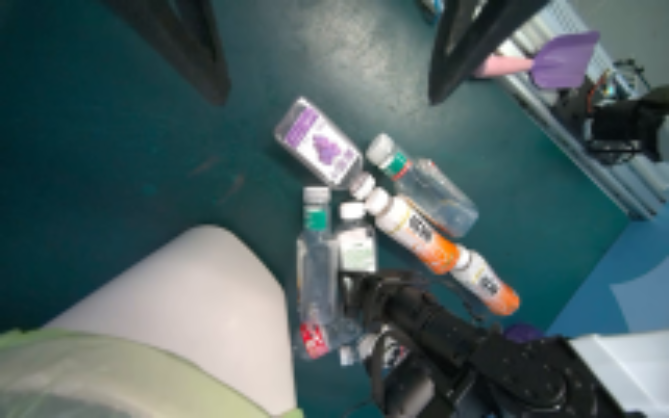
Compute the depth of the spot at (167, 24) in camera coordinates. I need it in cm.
approx. 6.1 cm
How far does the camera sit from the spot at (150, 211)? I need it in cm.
approx. 34.0 cm
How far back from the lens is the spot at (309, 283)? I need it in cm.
approx. 35.5 cm
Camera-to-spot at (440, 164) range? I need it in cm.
approx. 40.8 cm
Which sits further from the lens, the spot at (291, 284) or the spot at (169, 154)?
the spot at (291, 284)
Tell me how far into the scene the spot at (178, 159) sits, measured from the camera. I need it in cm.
approx. 32.8 cm
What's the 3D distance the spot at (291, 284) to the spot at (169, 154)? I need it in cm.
approx. 26.0 cm
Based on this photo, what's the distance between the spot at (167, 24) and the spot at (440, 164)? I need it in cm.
approx. 42.0 cm
